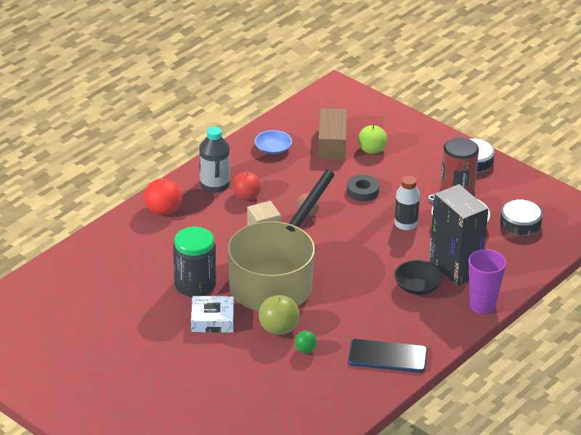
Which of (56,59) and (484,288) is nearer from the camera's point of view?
(484,288)

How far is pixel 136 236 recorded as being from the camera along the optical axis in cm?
382.3

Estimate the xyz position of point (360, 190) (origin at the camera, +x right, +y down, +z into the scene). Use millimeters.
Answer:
(147, -57, 3927)

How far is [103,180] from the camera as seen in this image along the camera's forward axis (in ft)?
16.371

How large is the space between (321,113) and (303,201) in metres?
0.304

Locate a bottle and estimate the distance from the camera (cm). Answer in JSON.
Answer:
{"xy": [407, 204], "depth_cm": 381.2}

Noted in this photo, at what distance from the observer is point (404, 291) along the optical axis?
3698 millimetres

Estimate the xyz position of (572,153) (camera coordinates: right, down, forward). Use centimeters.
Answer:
(77.4, -17.6, 511.8)

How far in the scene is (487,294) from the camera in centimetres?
361.1

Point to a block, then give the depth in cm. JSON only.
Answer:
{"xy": [332, 134], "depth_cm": 402.1}

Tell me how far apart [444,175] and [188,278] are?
24.82 inches

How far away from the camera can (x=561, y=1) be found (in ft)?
18.846

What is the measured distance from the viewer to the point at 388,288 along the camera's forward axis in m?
3.706

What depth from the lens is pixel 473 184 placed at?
12.906 feet

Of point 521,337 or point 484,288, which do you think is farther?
point 521,337

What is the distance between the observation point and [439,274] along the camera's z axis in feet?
12.159

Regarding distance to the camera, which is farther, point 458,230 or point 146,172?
point 146,172

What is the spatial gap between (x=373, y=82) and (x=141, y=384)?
2.093m

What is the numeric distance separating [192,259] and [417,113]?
81.1cm
